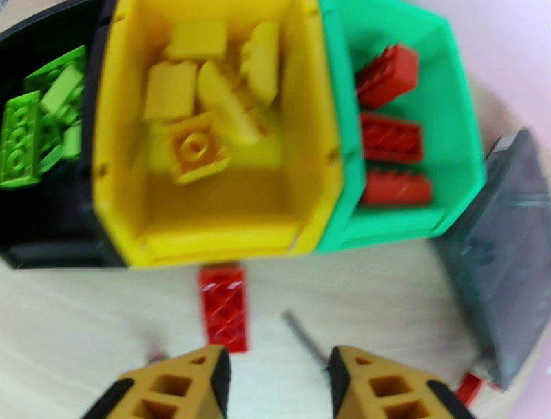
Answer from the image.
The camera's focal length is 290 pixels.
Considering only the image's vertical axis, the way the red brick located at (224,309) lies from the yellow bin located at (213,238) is down.
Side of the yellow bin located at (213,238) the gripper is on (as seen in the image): right
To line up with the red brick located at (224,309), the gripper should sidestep left.
